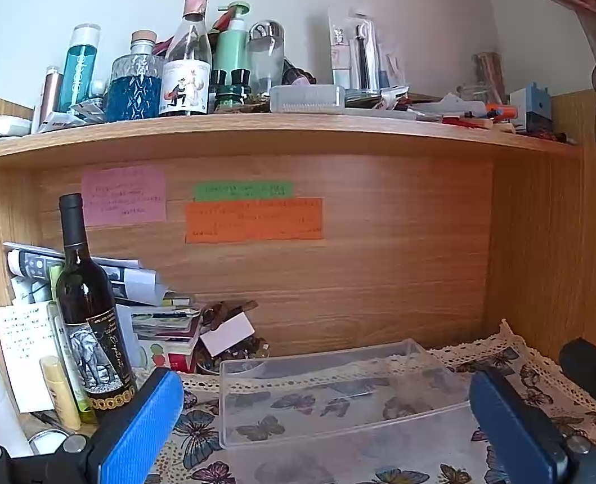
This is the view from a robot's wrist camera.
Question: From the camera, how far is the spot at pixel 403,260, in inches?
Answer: 21.8 inches

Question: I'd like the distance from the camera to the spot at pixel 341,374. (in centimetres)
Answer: 46.8 centimetres

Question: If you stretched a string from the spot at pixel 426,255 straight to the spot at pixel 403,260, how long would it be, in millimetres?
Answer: 44 millimetres

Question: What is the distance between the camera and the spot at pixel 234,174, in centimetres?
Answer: 49.7 centimetres

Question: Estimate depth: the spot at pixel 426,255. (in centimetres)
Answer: 55.8 centimetres

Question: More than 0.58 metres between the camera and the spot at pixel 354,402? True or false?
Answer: false

